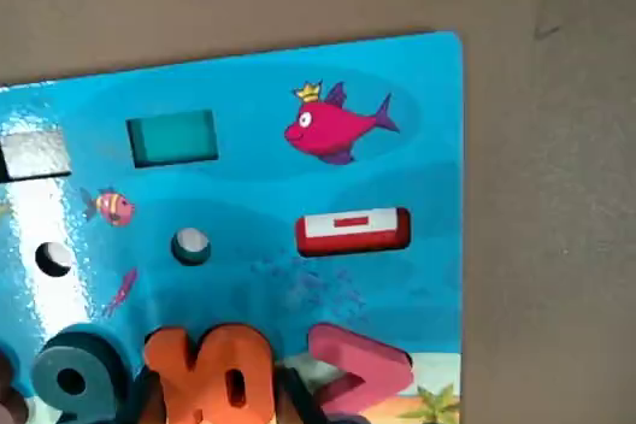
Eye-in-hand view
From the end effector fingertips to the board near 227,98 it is 9.2 cm.
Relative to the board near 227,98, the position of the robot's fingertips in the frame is lower.
